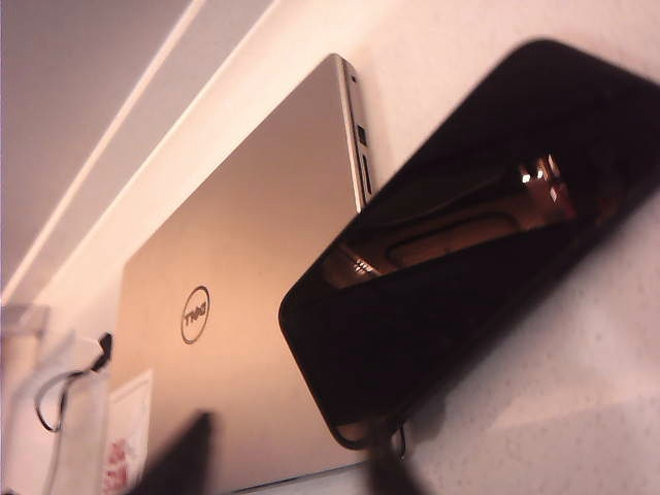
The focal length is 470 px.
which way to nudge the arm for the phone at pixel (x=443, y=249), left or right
Right.
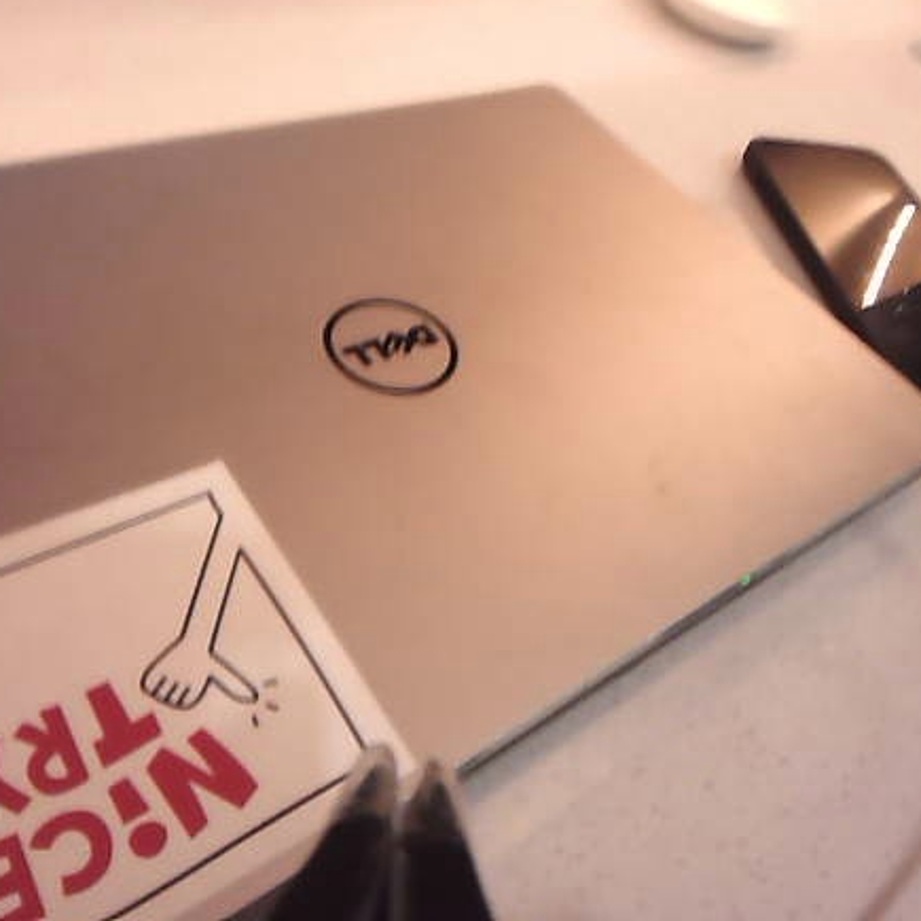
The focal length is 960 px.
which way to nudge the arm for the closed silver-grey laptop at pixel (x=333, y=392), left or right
Left.
